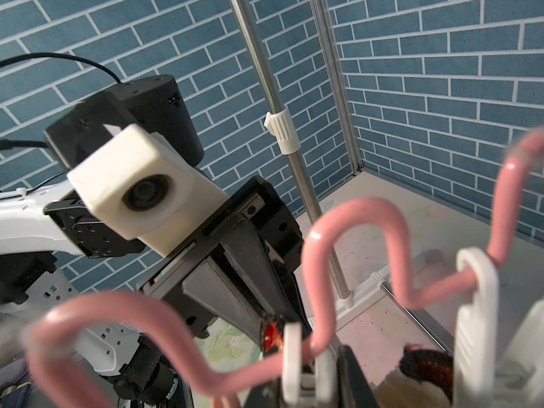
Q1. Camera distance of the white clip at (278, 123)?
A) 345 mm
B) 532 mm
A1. A

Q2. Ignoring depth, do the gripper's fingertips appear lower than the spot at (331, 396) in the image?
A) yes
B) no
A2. B

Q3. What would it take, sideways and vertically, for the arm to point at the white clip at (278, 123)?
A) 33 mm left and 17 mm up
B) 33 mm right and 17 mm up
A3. A

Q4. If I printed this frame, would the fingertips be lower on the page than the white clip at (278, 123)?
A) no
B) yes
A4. B

